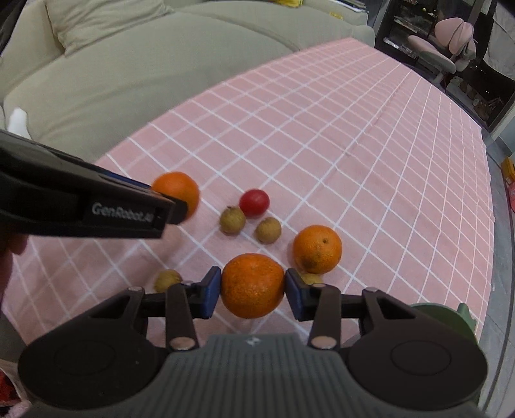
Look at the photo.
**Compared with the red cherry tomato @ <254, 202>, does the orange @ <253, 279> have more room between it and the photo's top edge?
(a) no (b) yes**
b

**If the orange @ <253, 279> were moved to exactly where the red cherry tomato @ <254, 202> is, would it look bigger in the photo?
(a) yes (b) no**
b

